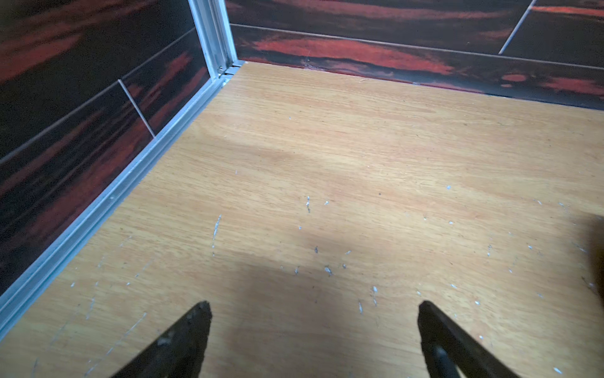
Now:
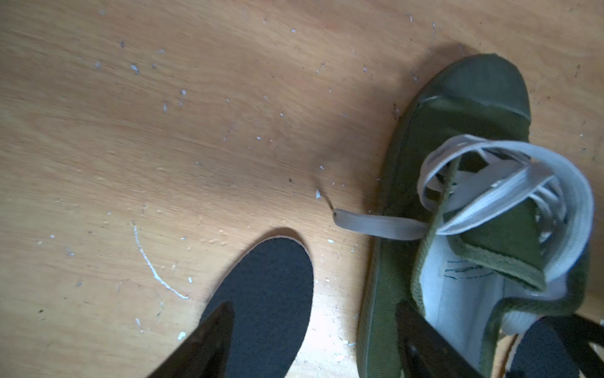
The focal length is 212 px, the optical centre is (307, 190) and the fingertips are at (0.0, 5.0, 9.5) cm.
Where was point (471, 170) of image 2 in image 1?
out of view
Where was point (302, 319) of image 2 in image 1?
out of view
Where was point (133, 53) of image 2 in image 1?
[326, 256]
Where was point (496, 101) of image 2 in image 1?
out of view
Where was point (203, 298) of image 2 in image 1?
out of view
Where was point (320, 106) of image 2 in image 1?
[510, 288]
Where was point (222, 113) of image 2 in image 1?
[417, 308]
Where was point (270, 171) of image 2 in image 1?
out of view
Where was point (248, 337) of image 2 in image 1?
out of view
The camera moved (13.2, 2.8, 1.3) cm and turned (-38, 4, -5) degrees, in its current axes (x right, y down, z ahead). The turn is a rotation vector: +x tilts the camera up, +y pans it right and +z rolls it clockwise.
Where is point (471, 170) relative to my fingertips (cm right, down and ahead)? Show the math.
Same point in image 1: out of view, so can't triangulate
Estimated depth ≈ 13.3 cm
Right of the camera = (x − centre x) × depth ÷ focal length = (471 − 307) × 13.3 ÷ 212 = 10.3 cm
Down from the camera = (y − centre y) × depth ÷ focal length = (170 − 190) × 13.3 ÷ 212 = -1.3 cm
From the fingertips = (right, down, depth) − fingertips = (10.3, -1.3, 13.3) − (0.0, 5.0, 9.5) = (10.3, -6.3, 3.8) cm
Is that point where the fingertips would close? no
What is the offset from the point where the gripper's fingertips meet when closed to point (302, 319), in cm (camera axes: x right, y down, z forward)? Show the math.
Same point in image 1: out of view, so can't triangulate
Estimated depth ≈ 17.0 cm
Right of the camera ≈ -0.4 cm
Down from the camera ≈ 9.7 cm
From the fingertips = (right, down, depth) − fingertips = (-0.4, 9.7, 17.0) − (0.0, 5.0, 9.5) = (-0.4, 4.7, 7.5) cm
Is that point where the fingertips would close? no
